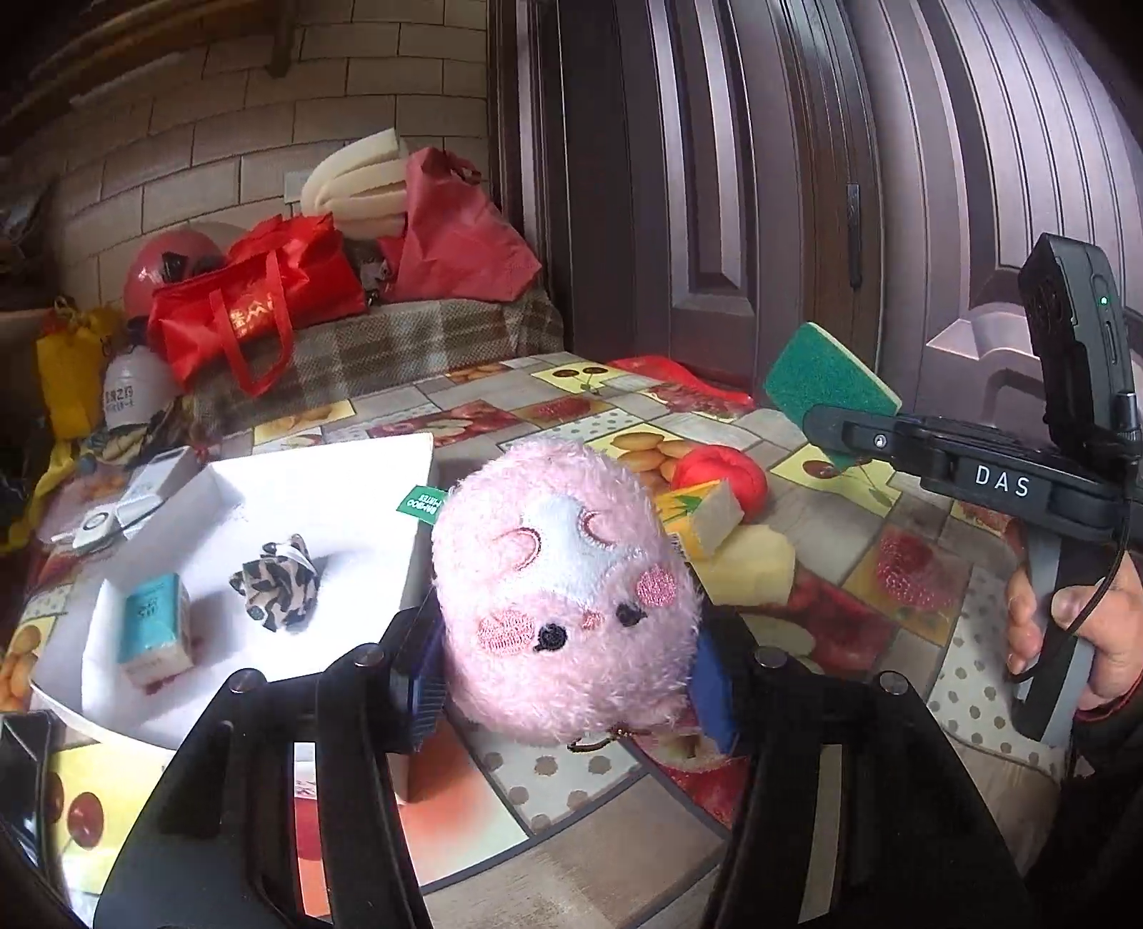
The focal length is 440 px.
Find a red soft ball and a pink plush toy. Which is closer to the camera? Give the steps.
Red soft ball: pixel (712, 462), depth: about 28.2 cm
Pink plush toy: pixel (569, 601), depth: about 8.0 cm
Comparison: 8.0 < 28.2
Closer: pink plush toy
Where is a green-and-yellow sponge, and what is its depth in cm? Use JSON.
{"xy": [815, 369], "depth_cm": 16.6}
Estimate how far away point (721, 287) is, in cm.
77.4
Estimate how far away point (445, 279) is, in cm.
73.5
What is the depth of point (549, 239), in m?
0.882
